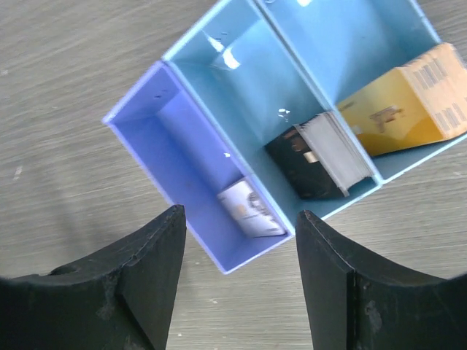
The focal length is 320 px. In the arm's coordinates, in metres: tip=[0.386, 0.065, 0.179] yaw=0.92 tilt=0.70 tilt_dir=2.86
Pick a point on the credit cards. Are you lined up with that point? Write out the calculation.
Credit cards: pixel (414, 98)
Spot straight below the gripper: (284, 164)
Error right in the image ≈ 0.086 m
Error up in the image ≈ 0.053 m
Image right, in the arm's axes = (cos(yaw), sin(yaw)) = (cos(0.92), sin(0.92)) = (0.606, 0.796)
Image up, in the arm's axes = (-sin(yaw), cos(yaw)) = (-0.796, 0.606)
Move = error right × image right + error up × image up = 0.086 × (0.606, 0.796) + 0.053 × (-0.796, 0.606) = (0.010, 0.101) m
New position = tip + move = (0.386, 0.065) + (0.010, 0.101) = (0.396, 0.166) m
Length of the move = √(0.010² + 0.101²) = 0.101 m
Lined up (within 0.02 m)? 0.101 ≥ 0.02, so no
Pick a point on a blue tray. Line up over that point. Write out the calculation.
Blue tray: pixel (153, 146)
Spot straight below the gripper: (284, 164)
Error right in the image ≈ -0.124 m
Error up in the image ≈ 0.009 m
Image right, in the arm's axes = (cos(yaw), sin(yaw)) = (cos(0.92), sin(0.92)) = (0.606, 0.796)
Image up, in the arm's axes = (-sin(yaw), cos(yaw)) = (-0.796, 0.606)
Move = error right × image right + error up × image up = -0.124 × (0.606, 0.796) + 0.009 × (-0.796, 0.606) = (-0.082, -0.093) m
New position = tip + move = (0.386, 0.065) + (-0.082, -0.093) = (0.304, -0.028) m
Length of the move = √((-0.082)² + (-0.093)²) = 0.124 m
Already lined up (within 0.02 m)? 0.124 ≥ 0.02, so no
